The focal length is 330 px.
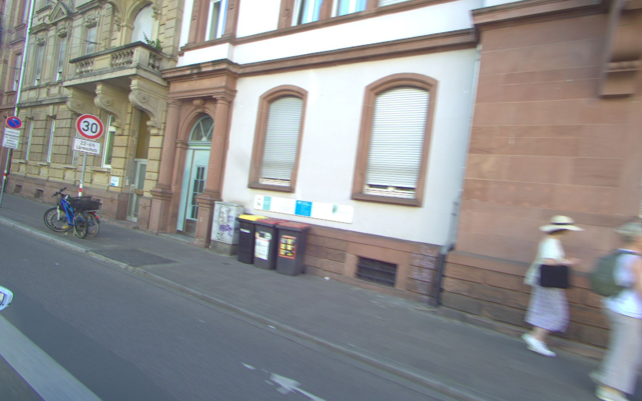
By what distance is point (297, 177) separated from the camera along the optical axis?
25.4 feet

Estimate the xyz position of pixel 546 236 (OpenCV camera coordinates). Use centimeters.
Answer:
(296, 35, 435)

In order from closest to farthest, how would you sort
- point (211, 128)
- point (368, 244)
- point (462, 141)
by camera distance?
point (462, 141)
point (368, 244)
point (211, 128)

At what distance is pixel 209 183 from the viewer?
8830 mm

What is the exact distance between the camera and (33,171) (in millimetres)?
15942

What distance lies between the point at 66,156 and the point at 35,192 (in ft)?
10.2

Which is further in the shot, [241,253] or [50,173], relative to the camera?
[50,173]

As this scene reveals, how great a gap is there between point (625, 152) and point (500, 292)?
2.43 m

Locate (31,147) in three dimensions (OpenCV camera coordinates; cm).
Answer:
(-1436, -294, 1628)

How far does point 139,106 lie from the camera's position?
393 inches

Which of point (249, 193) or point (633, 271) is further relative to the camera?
point (249, 193)

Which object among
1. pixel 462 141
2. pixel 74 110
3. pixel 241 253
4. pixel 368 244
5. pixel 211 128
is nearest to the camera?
pixel 462 141

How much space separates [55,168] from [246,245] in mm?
12779

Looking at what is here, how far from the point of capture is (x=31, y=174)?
16.1 m

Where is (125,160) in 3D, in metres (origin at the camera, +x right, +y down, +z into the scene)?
(-6.86, -1.66, 11.51)

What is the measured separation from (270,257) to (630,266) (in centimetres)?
571

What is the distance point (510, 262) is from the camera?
4.94 m

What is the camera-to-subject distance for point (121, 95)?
11.4 m

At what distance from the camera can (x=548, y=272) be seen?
4.18 meters

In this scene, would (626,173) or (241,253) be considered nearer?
(626,173)

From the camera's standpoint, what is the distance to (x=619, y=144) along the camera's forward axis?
4417 mm

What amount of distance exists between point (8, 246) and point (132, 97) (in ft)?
16.7

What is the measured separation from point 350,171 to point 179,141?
5917mm
